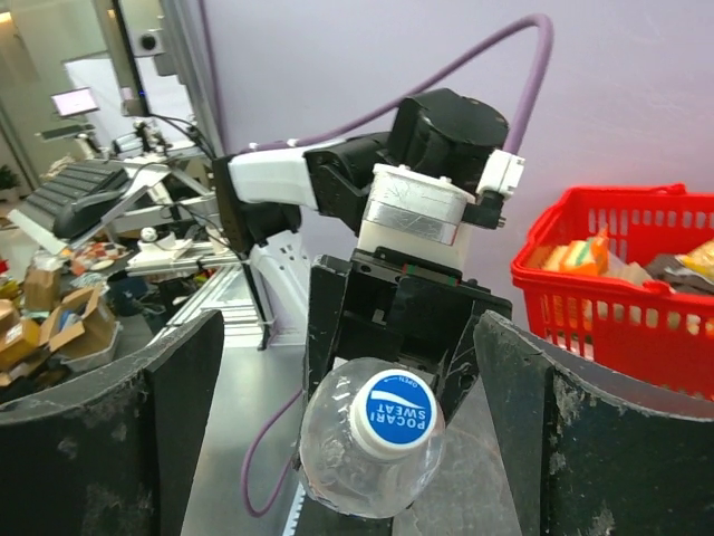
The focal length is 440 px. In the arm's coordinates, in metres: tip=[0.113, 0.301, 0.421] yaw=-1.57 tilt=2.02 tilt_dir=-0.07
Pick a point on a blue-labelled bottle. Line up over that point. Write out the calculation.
Blue-labelled bottle: at (373, 421)
Going straight down, the gripper lands at: (363, 398)
Offset right in the image ≈ 0.003 m
Offset up in the image ≈ -0.010 m
Image right, in the arm's axes = (cos(yaw), sin(yaw)) = (cos(-1.57), sin(-1.57)) = (0.001, -1.000)
Image up, in the arm's axes = (-sin(yaw), cos(yaw)) = (1.000, 0.001)
Move = offset right × image right + offset up × image up = 0.003 × (0.001, -1.000) + (-0.010) × (1.000, 0.001) = (-0.010, -0.003) m
Target = tip + move = (0.113, 0.301) + (-0.010, -0.003) = (0.103, 0.298) m
Length of the move = √((-0.010)² + (-0.003)²) = 0.010 m
Lined up already (within 0.02 m)? 0.010 < 0.02, so yes
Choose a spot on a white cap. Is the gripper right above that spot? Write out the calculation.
White cap: at (393, 412)
Going straight down, the gripper lands at: (363, 398)
Offset right in the image ≈ 0.010 m
Offset up in the image ≈ -0.007 m
Image right, in the arm's axes = (cos(yaw), sin(yaw)) = (cos(-1.57), sin(-1.57)) = (0.001, -1.000)
Image up, in the arm's axes = (-sin(yaw), cos(yaw)) = (1.000, 0.001)
Move = offset right × image right + offset up × image up = 0.010 × (0.001, -1.000) + (-0.007) × (1.000, 0.001) = (-0.007, -0.010) m
Target = tip + move = (0.113, 0.301) + (-0.007, -0.010) = (0.106, 0.291) m
Length of the move = √((-0.007)² + (-0.010)²) = 0.012 m
Lined up (within 0.02 m)? 0.012 < 0.02, so yes
